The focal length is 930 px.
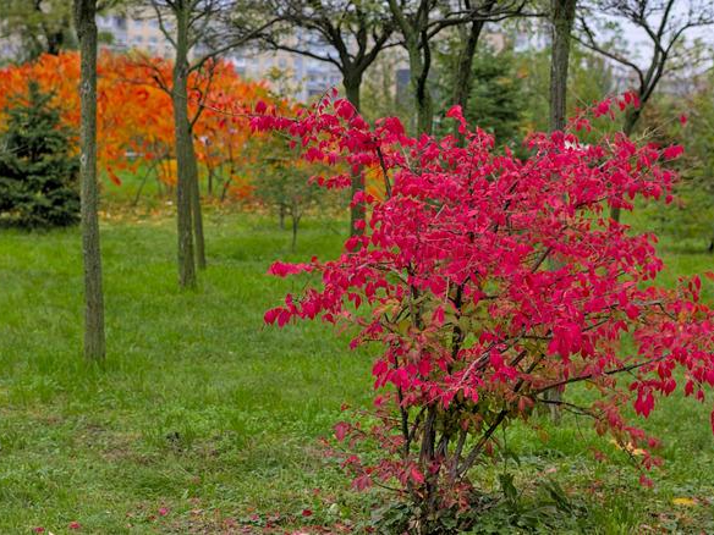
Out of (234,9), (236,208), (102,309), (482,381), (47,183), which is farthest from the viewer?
(236,208)

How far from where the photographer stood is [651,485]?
204 inches

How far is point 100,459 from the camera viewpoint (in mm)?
6166

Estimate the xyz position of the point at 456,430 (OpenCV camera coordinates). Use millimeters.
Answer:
(490, 803, 4599)

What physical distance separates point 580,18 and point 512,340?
11.9 metres

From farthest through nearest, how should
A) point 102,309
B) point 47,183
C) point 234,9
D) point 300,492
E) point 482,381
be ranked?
point 47,183 → point 234,9 → point 102,309 → point 300,492 → point 482,381

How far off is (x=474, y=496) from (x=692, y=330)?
1.45m

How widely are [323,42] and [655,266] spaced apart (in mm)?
11975

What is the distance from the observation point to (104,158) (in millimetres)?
22620

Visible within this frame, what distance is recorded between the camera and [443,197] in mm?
4511

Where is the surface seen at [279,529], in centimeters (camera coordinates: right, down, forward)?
(-41, 138, 490)

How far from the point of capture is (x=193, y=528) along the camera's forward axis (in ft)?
16.2

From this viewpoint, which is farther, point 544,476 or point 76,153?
point 76,153

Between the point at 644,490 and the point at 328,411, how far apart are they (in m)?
2.72

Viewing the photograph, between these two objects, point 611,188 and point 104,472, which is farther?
point 104,472

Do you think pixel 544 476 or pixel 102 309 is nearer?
pixel 544 476

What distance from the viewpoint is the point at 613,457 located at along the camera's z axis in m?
6.39

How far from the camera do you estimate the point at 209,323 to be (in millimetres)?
10711

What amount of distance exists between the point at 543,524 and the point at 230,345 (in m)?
5.67

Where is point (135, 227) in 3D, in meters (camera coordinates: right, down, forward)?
(-4.74, -0.85, 19.76)

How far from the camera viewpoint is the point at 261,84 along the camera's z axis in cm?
2431

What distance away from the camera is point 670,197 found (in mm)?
4809

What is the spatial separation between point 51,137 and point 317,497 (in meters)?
14.7
